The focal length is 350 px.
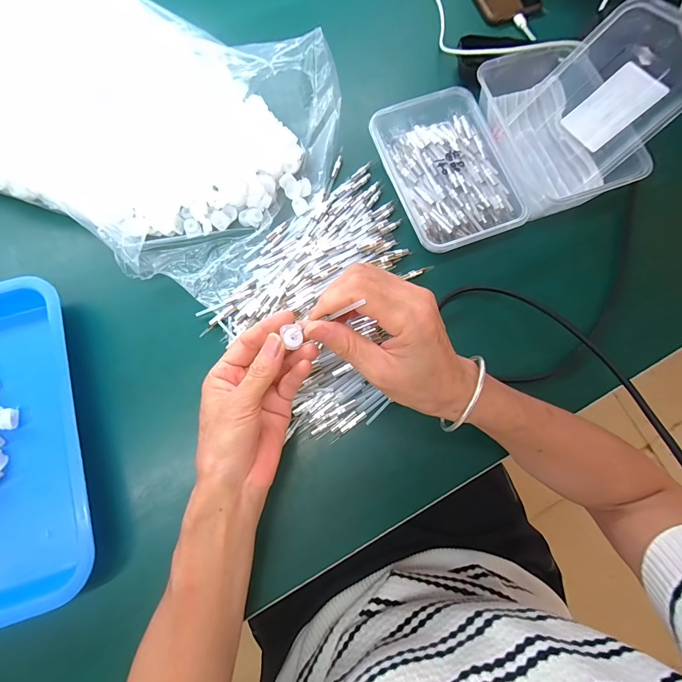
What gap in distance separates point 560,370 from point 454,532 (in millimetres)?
245

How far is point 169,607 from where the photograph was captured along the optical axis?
0.788 feet

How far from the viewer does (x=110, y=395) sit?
1.090ft

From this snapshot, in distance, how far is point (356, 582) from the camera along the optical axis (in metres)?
0.425

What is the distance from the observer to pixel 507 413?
256mm

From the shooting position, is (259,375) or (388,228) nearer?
(259,375)

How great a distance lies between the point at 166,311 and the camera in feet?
1.155

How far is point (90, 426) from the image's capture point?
319 mm

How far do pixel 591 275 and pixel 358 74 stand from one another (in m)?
0.370

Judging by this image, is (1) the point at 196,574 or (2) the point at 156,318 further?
(2) the point at 156,318

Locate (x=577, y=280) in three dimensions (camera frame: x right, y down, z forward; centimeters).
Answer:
(26.2, -6.7, 38.5)

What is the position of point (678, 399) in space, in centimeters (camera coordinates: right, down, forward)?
(108.4, 18.7, 111.8)

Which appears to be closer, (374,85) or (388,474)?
(388,474)

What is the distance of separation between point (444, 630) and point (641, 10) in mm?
592

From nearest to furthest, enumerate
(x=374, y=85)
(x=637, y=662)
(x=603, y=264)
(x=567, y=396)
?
(x=637, y=662), (x=567, y=396), (x=603, y=264), (x=374, y=85)

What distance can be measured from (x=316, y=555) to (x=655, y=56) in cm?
56.0

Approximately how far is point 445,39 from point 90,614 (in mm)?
716

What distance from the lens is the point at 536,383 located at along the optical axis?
352 millimetres

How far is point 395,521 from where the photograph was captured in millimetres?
315

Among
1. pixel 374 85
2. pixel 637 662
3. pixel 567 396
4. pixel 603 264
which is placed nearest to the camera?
pixel 637 662

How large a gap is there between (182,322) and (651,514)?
1.433 feet

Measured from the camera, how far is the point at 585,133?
35.2 cm

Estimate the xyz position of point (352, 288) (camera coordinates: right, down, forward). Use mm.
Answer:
(7, -31, 204)
